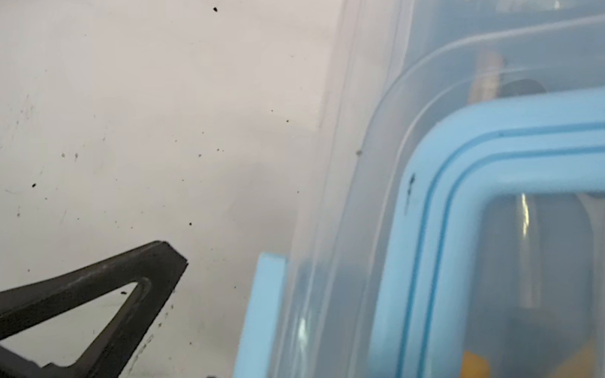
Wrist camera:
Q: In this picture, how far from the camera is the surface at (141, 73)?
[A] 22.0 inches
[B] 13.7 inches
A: B
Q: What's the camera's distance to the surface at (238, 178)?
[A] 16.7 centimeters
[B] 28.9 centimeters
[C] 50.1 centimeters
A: B
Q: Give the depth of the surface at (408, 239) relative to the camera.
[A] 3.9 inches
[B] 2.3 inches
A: A
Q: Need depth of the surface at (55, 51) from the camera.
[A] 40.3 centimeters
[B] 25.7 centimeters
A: A
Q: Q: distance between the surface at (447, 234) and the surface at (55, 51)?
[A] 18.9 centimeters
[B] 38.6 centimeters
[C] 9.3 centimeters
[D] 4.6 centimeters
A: B
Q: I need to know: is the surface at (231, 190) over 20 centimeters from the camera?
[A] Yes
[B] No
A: A
